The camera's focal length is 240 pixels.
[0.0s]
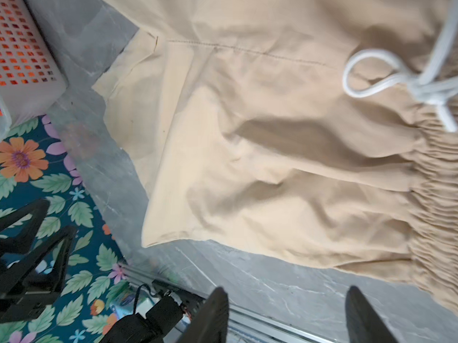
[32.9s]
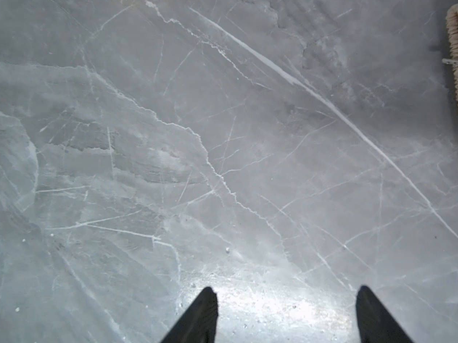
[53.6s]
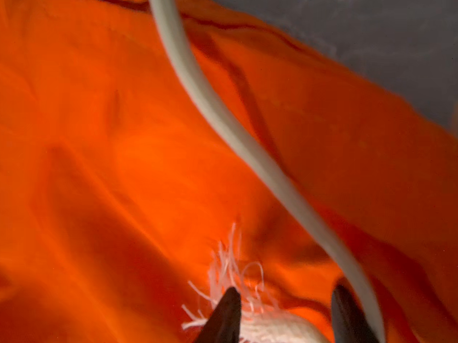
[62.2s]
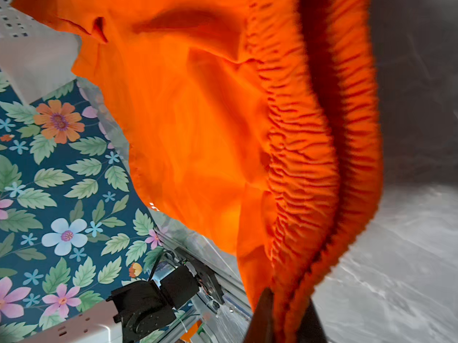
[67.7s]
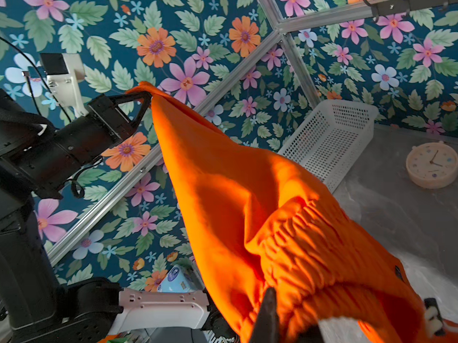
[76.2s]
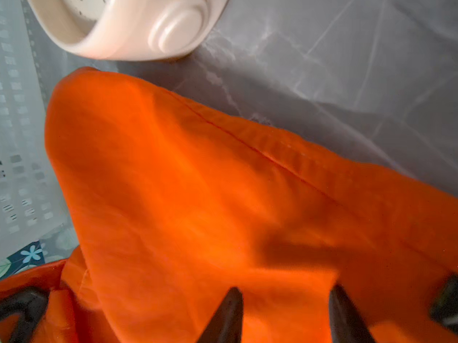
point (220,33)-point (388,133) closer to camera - point (388,133)
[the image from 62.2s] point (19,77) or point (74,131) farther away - point (74,131)
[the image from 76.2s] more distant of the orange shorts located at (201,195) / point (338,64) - the orange shorts located at (201,195)
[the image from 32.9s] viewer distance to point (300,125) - 20.1cm
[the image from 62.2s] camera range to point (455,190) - 7.6cm
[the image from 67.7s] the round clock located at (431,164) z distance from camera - 55.0cm
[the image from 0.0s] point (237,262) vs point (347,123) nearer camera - point (347,123)
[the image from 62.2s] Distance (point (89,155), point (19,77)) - 35.8cm
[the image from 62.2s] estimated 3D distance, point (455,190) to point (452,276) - 4.3cm
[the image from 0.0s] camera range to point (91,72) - 45.9cm
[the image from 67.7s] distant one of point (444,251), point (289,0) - point (289,0)
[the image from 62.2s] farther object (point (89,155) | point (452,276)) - point (89,155)
